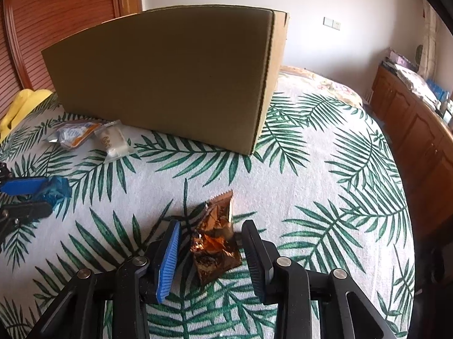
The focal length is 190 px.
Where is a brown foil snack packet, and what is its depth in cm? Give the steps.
Pixel: (214, 248)
Endpoints: (191, 241), (232, 236)
Apparent size = √((232 − 191)² + (241 − 236)²) = 41 px
Actual size ≈ 2.4 cm
Distance = focal length × actual size ÷ apparent size = 190 × 2.4 ÷ 41 = 11.1 cm
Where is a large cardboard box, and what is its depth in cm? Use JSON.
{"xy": [193, 71], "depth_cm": 12.3}
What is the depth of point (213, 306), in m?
0.096
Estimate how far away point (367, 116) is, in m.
0.234
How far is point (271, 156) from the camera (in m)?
0.171
